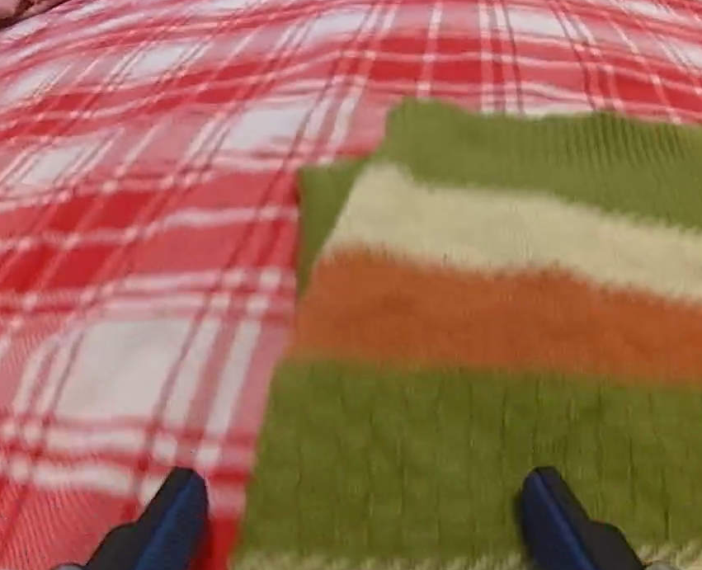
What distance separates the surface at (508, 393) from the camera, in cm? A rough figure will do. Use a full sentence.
The camera sees the surface at (508, 393) at a depth of 12 cm.
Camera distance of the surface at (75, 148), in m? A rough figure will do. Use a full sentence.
From where the picture was taken, the surface at (75, 148) is about 0.30 m away.
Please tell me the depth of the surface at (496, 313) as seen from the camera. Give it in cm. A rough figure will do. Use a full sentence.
Measured from the camera, the surface at (496, 313) is 14 cm away.
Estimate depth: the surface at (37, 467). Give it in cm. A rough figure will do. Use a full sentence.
The surface at (37, 467) lies at roughly 14 cm from the camera.
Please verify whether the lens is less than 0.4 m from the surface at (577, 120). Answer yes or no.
yes
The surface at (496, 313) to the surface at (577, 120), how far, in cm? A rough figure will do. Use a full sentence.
The segment joining the surface at (496, 313) and the surface at (577, 120) has a length of 13 cm.
